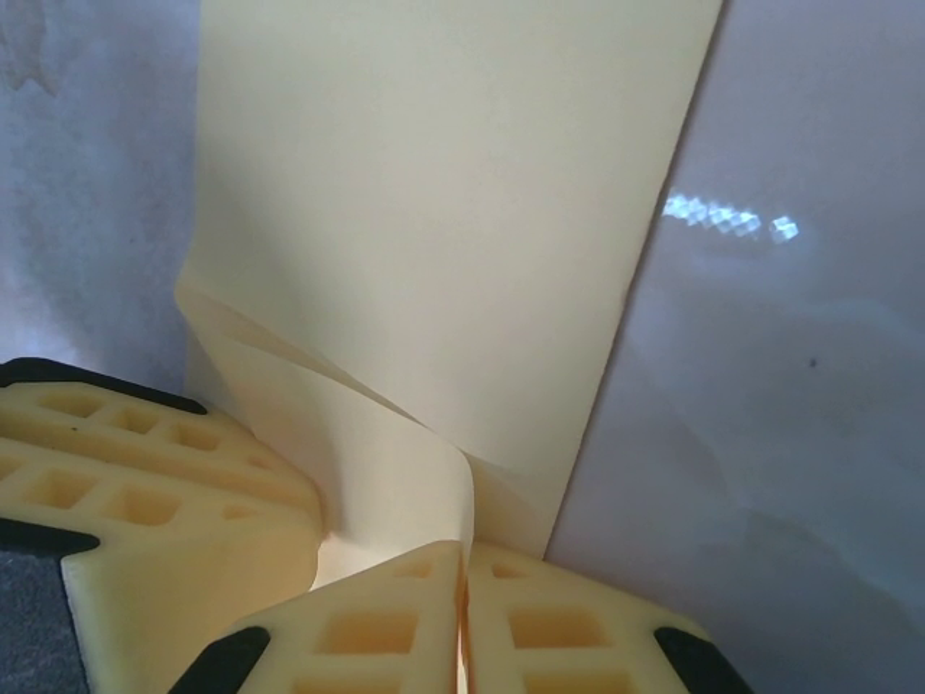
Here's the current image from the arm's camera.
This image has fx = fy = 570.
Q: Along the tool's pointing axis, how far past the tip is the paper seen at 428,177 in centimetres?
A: Something like 1.9 cm.
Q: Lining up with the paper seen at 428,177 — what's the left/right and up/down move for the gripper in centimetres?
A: Approximately 0.6 cm to the left and 5.9 cm up.
